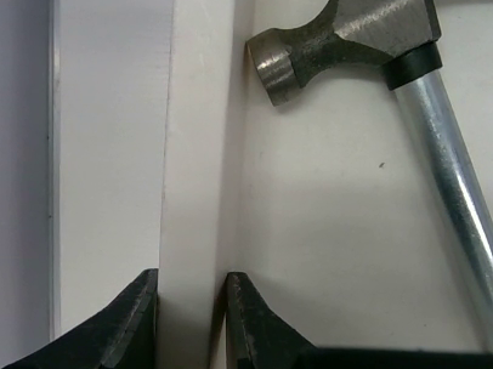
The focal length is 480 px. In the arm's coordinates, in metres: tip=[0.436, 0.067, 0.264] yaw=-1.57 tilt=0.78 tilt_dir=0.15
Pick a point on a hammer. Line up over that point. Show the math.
Hammer: pixel (372, 32)
Where the gripper would land: (190, 281)
Gap right in the image ≈ 0.049 m
Gap up in the image ≈ 0.070 m
Image right, in the arm's axes = (cos(yaw), sin(yaw)) = (cos(-1.57), sin(-1.57)) = (0.001, -1.000)
Image up, in the arm's axes = (-sin(yaw), cos(yaw)) = (1.000, 0.001)
Move = gap right · image right + gap up · image up = 0.049 · (0.001, -1.000) + 0.070 · (1.000, 0.001) = (0.070, -0.049) m
New position = tip + move = (0.436, 0.067) + (0.070, -0.049) = (0.506, 0.018) m
Length of the move = √(0.070² + (-0.049)²) = 0.085 m
Lined up already (within 0.02 m)? 0.085 ≥ 0.02, so no
